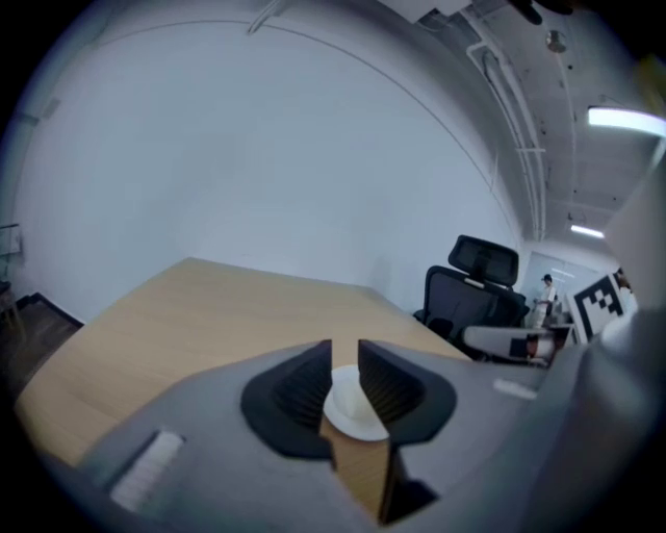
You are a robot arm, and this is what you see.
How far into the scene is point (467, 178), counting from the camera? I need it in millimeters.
1006 mm
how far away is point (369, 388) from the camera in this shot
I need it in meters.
0.091 m
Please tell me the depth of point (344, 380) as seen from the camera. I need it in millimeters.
247 mm
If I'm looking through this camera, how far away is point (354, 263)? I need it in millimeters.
800 mm
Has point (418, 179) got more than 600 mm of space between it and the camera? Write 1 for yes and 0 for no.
1
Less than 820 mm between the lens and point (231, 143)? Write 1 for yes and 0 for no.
1
